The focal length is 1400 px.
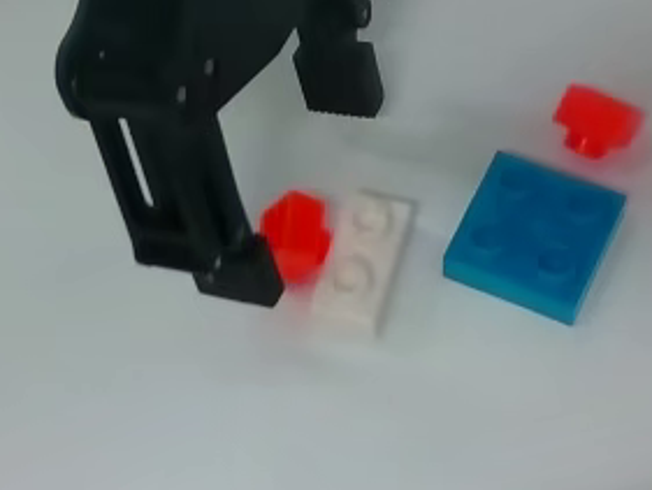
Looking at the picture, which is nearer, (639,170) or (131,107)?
(131,107)

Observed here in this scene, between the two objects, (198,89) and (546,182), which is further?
(546,182)

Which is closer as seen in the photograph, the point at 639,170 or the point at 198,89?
the point at 198,89

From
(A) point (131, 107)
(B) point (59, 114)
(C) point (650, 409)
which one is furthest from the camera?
(B) point (59, 114)

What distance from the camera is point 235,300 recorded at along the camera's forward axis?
30.0cm

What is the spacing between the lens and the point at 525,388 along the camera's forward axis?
0.312 m

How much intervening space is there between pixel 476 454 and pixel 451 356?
0.023m

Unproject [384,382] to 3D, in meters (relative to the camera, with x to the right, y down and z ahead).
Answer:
(0.013, 0.031, 0.316)

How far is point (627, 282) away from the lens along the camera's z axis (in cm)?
32.0

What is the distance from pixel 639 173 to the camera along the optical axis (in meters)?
0.332

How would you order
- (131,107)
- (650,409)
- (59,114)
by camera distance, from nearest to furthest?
(131,107) → (650,409) → (59,114)

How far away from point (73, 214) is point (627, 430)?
0.140 metres

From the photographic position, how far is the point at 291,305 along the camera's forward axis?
32.7 centimetres

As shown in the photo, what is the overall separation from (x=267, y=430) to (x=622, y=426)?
2.99 inches

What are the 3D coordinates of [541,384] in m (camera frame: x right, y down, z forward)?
(0.047, 0.030, 0.312)

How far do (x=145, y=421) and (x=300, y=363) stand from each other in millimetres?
38

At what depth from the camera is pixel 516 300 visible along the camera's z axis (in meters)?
0.318

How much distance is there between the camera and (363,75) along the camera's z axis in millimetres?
332

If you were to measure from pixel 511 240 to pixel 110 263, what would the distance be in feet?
0.314

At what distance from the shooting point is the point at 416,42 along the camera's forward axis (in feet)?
1.166

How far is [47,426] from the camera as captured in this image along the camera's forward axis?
0.320 m

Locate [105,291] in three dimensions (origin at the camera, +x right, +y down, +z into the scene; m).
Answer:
(-0.053, 0.011, 0.334)

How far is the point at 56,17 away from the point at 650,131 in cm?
15.6
